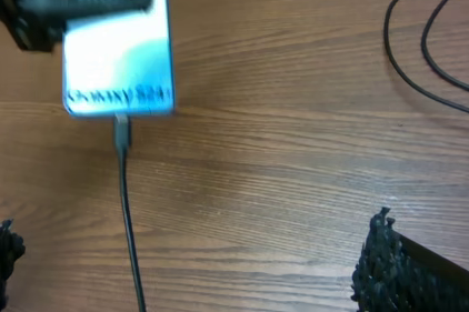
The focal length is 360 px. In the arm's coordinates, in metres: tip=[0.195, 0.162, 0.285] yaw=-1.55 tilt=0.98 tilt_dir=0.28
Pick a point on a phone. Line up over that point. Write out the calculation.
Phone: pixel (118, 63)
Where the gripper would land: (301, 289)
Offset right in the picture ≈ -0.088 m
Offset up in the picture ≈ 0.138 m
Picture right, in the arm's axes = (cos(yaw), sin(yaw)) = (cos(-1.55), sin(-1.55)) = (0.021, -1.000)
Picture up, in the arm's axes = (-sin(yaw), cos(yaw)) = (1.000, 0.021)
Move = offset right * picture right + offset up * picture up = -0.088 * (0.021, -1.000) + 0.138 * (1.000, 0.021) = (0.136, 0.091) m
New position = tip + move = (0.195, 0.162) + (0.136, 0.091) = (0.331, 0.253) m
Length of the move = sqrt(0.136^2 + 0.091^2) = 0.164 m
Lined up already (within 0.02 m)? 0.164 >= 0.02, so no
